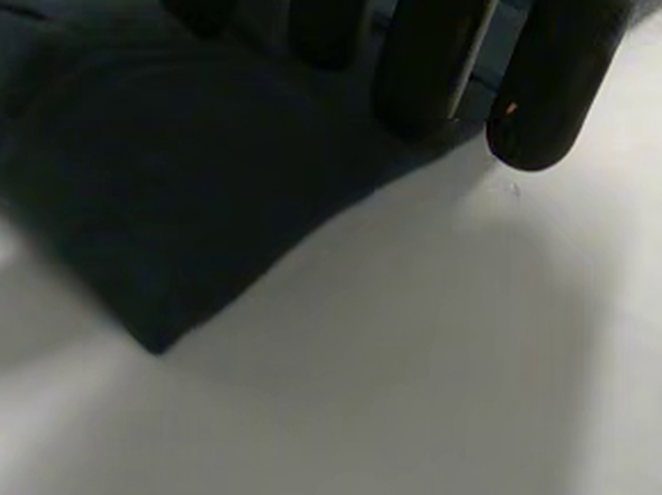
- Give the range difference of point x=638, y=80 relative to point x=523, y=356. (in cm) Tell me briefly.
- Behind point x=523, y=356, at a greater camera distance, sits point x=638, y=80, by 10.2 cm.
- Give the range difference of point x=446, y=297 relative to point x=222, y=398. (in cm) Tell me briefly.
- Behind point x=222, y=398, at a greater camera distance, sits point x=446, y=297, by 3.0 cm.
- What distance is point x=297, y=325 from the camera at? (in cm) Tell me briefly.
- Point x=297, y=325 has a depth from the camera of 13.7 cm.
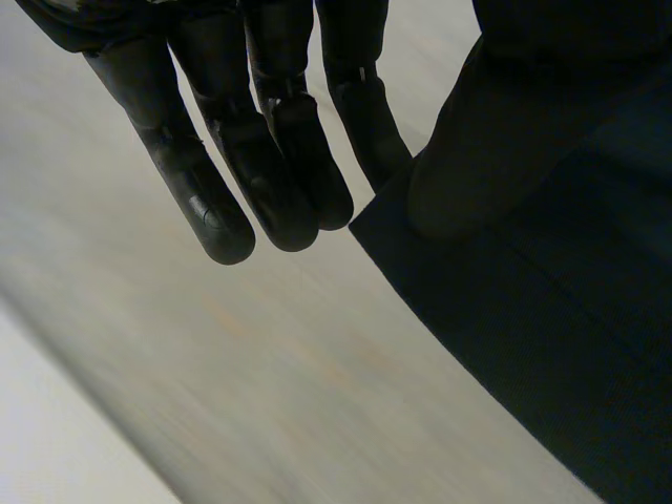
- What distance is point x=350, y=349 from the camera at? (in cm) Tell me briefly.
- Point x=350, y=349 has a depth from the camera of 41.5 cm.
